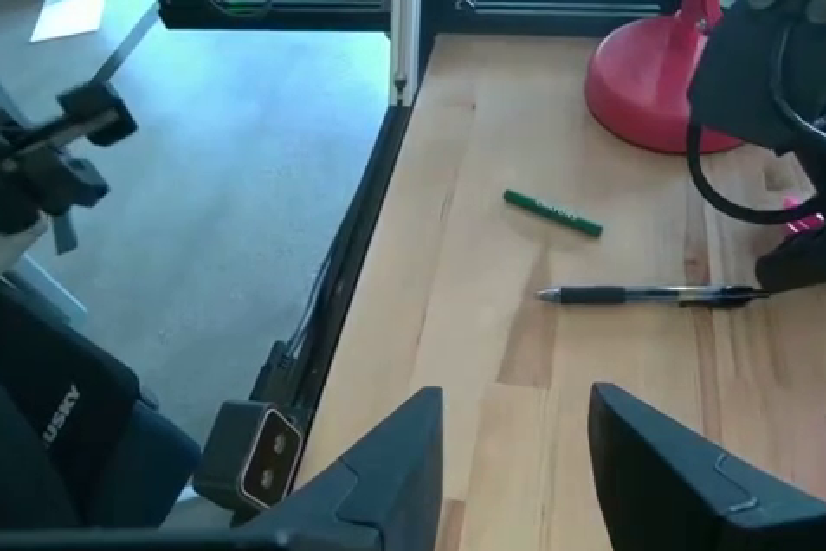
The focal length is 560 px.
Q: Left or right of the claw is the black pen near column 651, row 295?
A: Right
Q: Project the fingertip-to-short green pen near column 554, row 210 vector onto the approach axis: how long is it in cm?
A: 29.0 cm
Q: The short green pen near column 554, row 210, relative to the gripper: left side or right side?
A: Right
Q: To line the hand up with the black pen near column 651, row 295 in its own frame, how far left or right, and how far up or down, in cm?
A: 10.7 cm right, 5.4 cm down
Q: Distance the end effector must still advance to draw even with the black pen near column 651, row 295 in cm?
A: 23.1 cm
